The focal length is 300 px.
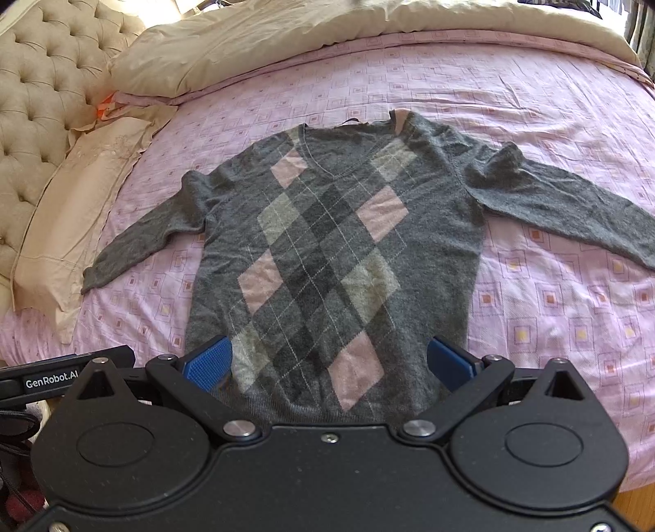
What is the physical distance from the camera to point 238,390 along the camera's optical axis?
1.096 feet

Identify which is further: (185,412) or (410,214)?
(410,214)

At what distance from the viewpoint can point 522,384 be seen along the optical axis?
76 millimetres

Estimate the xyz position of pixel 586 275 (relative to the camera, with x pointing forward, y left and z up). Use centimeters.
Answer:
(27.5, -30.9, -0.8)

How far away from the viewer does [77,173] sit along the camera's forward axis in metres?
0.61

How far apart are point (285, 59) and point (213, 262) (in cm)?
59.6

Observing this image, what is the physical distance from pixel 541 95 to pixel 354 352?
1.879 feet

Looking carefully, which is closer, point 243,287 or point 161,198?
point 243,287

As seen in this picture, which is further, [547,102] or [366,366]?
[547,102]

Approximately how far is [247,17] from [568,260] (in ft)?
3.92

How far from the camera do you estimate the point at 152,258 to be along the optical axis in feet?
1.58

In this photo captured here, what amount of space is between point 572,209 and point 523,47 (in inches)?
21.26

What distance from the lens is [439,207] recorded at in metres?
0.37

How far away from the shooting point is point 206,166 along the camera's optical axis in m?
0.55

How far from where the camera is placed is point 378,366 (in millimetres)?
310

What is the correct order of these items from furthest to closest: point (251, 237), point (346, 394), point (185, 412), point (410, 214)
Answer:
point (251, 237) → point (410, 214) → point (346, 394) → point (185, 412)

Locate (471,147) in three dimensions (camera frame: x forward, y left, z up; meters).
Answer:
(0.394, -0.207, 0.180)

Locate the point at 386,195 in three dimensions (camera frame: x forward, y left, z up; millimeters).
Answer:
(395, -72, 98)

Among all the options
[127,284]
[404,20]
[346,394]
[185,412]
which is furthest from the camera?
[404,20]

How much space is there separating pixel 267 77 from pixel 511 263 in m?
0.72

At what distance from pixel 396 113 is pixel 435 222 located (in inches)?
8.36

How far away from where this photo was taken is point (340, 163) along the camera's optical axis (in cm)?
44.4

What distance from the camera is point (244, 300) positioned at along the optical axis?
15.02 inches
